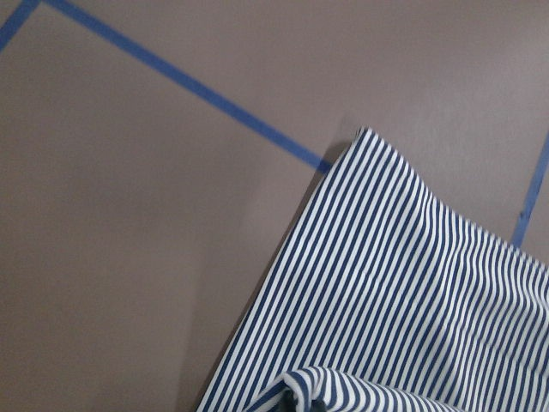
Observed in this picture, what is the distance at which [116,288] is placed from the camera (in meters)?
0.244

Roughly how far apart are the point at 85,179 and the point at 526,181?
1.139 ft

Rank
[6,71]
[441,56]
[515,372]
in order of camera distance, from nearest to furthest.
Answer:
[6,71]
[515,372]
[441,56]

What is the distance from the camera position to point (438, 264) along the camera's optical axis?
11.43 inches

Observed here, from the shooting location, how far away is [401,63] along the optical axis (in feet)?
1.123

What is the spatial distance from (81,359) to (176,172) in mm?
128

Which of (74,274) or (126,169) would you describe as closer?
(74,274)

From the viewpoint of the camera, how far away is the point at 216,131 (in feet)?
0.940

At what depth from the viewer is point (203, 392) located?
24.0 cm

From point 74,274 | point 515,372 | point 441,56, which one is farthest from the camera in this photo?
point 441,56

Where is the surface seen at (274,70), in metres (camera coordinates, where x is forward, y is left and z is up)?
(0.311, 0.001, 0.107)

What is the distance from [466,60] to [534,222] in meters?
0.155

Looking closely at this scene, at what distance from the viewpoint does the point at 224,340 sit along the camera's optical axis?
0.251 meters

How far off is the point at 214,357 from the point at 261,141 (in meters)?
0.151

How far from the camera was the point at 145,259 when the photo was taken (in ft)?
0.828

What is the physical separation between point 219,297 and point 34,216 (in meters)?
0.124

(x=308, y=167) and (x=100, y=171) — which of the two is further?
(x=308, y=167)

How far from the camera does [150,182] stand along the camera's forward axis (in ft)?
0.873

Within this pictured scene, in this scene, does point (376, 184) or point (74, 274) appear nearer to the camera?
point (74, 274)

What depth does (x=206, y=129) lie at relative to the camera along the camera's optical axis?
0.285 meters

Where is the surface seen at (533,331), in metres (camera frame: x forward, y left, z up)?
(0.303, -0.198, -0.094)

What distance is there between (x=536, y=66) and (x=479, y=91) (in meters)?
0.079

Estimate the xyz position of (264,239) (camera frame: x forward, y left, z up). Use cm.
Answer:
(27.4, 0.7, -2.1)
